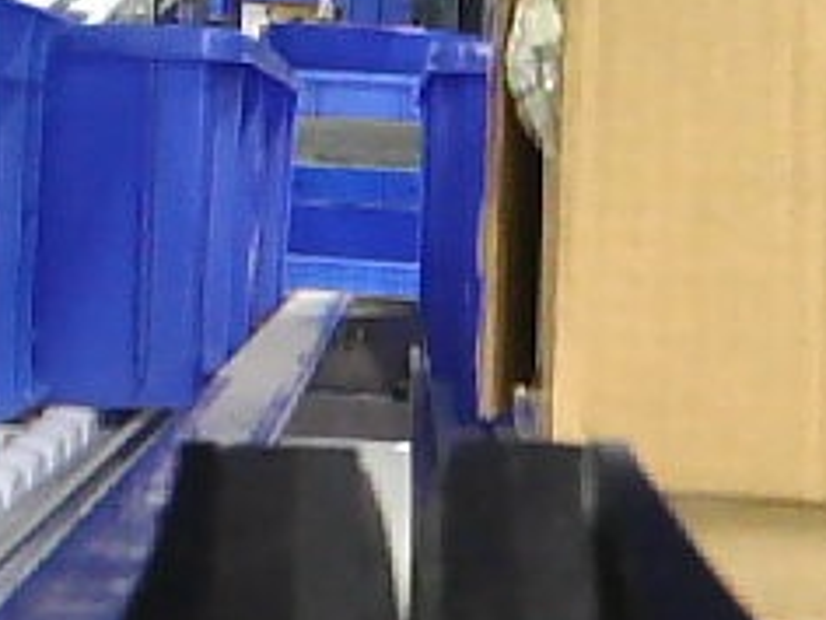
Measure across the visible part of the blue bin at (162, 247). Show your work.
Physical span ≈ 16.5 cm
Edges: (156, 403), (171, 29)
Span in the image = √((171 − 156)² + (403 − 29)²) = 374 px
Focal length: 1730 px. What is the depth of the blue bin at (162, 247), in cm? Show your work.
Depth = focal length × physical span / span in the image = 1730 × 16.5 / 374 = 76.3 cm
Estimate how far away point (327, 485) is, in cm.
10.7
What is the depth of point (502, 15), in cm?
46.1
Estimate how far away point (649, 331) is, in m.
0.43
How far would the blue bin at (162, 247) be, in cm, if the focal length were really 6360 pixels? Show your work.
Depth = focal length × physical span / span in the image = 6360 × 16.5 / 374 = 280.6 cm
